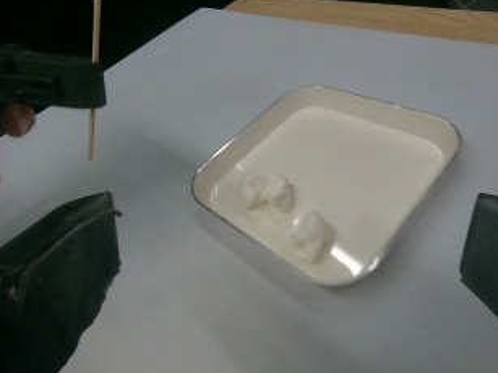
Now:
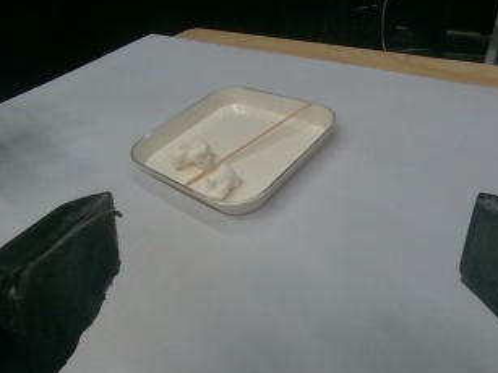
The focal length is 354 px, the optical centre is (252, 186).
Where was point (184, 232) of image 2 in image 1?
[265, 309]
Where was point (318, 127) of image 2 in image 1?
[432, 145]
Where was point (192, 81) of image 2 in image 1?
[254, 74]
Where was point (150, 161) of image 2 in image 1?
[213, 196]
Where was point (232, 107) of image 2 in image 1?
[312, 112]
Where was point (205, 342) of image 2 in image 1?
out of view
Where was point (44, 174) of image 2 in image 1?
hidden
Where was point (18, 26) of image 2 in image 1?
[64, 9]
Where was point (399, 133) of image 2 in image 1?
out of view
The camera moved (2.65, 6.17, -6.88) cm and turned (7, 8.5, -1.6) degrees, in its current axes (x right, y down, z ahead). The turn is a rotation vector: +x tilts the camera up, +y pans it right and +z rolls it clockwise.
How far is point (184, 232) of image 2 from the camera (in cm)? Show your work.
Same point in image 1: (265, 309)
Lens distortion: small
Without the rotation = (265, 309) rotated by (-7, -8.5, 1.6) degrees = (207, 361)
Parallax in y = 361 − 232 = 129 px
Pixels from centre = 361 − 186 = 175 px
Depth = (focal length × move down − pixels from centre × move ahead) / parallax = (354 × 6.17 − 175 × (-6.88)) / 129 = (2184.18 − (-1204)) / 129 = 3388.18 / 129 = 26.3 cm
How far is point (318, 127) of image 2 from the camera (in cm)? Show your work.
Same point in image 1: (432, 145)
Lens distortion: small
Without the rotation = (432, 145) rotated by (-7, -8.5, 1.6) degrees = (370, 194)
Parallax in y = 194 − 127 = 67 px
Pixels from centre = 194 − 186 = 8 px
Depth = (focal length × move down − pixels from centre × move ahead) / parallax = (354 × 6.17 − 8 × (-6.88)) / 67 = (2184.18 − (-55.04)) / 67 = 2239.22 / 67 = 33.4 cm
